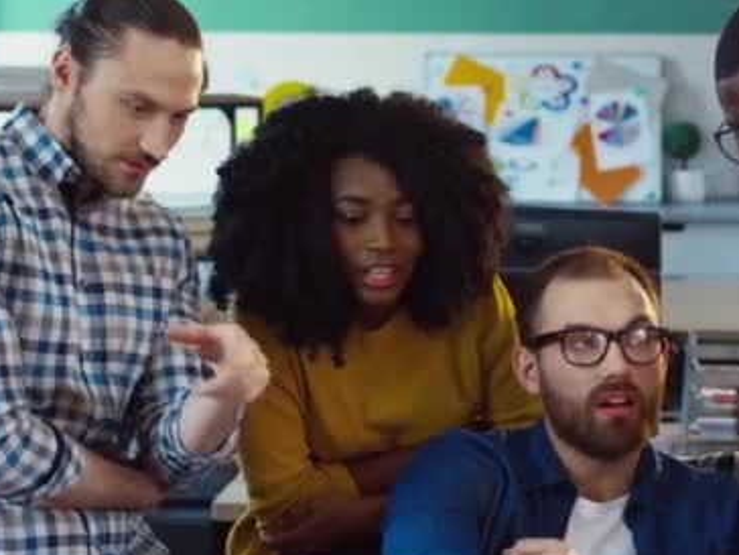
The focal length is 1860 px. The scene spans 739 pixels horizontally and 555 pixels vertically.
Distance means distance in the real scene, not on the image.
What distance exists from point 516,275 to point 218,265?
35.6 inches

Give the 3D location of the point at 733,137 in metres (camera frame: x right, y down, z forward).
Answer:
(0.40, -0.16, 2.06)

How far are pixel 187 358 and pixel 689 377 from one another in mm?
1621

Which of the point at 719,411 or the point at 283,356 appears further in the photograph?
the point at 719,411

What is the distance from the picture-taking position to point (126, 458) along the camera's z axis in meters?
2.15

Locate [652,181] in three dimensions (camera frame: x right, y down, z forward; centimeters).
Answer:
(128, -43, 837)

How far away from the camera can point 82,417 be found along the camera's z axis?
209 cm

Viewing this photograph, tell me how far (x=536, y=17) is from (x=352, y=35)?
2.79ft

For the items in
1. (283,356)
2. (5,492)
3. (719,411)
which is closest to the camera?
(5,492)

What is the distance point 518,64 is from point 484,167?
590 centimetres

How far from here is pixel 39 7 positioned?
28.4 feet

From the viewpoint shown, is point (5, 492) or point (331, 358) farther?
point (331, 358)

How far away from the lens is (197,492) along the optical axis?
11.8 ft

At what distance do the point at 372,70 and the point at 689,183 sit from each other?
154cm

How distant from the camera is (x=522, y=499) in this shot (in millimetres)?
2220

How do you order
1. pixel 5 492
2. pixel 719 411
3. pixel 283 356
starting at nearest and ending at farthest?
pixel 5 492, pixel 283 356, pixel 719 411

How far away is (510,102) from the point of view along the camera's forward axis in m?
8.44

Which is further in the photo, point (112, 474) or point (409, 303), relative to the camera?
point (409, 303)

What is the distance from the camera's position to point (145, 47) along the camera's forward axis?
207 cm

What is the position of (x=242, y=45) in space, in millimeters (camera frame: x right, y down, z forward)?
(-586, -1068, 8575)

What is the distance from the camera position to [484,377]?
253 cm

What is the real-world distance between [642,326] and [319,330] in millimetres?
471

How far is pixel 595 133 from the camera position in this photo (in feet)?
27.6
